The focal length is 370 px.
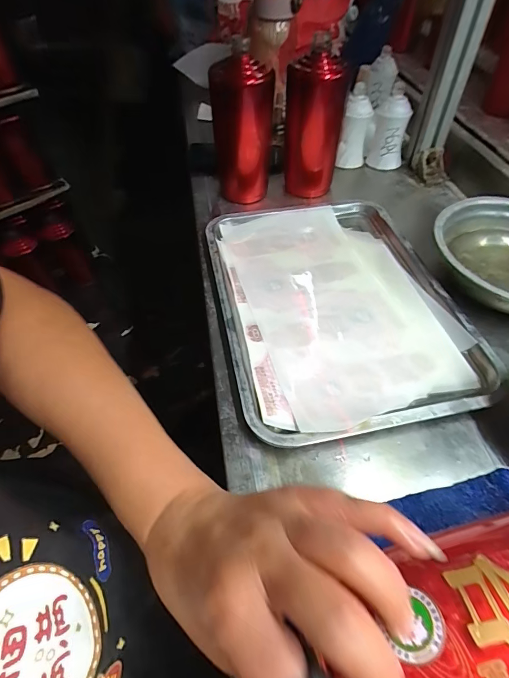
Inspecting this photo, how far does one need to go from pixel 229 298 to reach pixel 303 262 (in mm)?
121

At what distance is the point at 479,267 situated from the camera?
477mm

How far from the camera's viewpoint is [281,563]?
0.506 feet

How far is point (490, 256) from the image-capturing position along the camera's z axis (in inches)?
19.06

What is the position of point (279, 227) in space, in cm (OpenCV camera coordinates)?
(3.5, -15.8, 51.6)

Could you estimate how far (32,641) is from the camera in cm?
16.8

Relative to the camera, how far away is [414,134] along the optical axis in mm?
614

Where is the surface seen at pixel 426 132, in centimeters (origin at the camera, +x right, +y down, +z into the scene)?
(28.6, -34.3, 60.4)

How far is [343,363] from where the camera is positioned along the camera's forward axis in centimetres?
37.4

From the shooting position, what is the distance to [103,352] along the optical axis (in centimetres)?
27.9

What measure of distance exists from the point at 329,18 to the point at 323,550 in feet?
3.606

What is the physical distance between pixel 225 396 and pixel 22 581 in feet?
0.678

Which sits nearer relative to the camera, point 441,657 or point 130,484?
point 441,657

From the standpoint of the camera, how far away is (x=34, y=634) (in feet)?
0.557

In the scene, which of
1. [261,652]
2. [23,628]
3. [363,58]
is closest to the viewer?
[261,652]

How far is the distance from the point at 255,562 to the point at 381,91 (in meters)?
0.924

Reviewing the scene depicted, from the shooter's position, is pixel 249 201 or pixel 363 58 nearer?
pixel 249 201

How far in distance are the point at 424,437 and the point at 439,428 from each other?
0.020 m

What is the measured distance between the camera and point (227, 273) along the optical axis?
451 mm

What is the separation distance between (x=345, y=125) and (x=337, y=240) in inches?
9.79

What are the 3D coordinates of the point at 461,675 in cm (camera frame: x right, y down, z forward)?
(8.4, 13.6, 14.9)

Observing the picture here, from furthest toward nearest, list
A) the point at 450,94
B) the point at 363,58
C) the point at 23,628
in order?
the point at 363,58
the point at 450,94
the point at 23,628

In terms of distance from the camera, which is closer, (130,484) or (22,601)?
(22,601)
